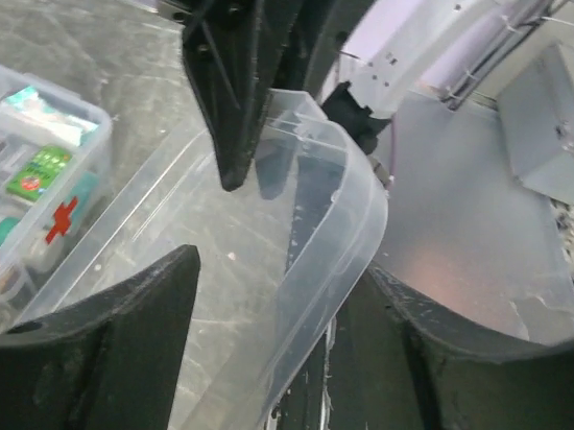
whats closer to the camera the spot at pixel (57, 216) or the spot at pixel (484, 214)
spot at pixel (57, 216)
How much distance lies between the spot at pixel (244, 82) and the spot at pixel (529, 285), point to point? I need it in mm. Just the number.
660
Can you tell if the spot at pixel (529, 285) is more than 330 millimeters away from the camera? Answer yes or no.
Yes
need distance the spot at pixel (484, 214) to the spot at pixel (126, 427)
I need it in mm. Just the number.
731
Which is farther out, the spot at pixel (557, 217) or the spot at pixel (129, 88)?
spot at pixel (557, 217)
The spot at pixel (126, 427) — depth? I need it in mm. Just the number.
90
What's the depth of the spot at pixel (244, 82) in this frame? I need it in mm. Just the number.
181
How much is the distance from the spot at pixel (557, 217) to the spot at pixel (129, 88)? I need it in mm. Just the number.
795
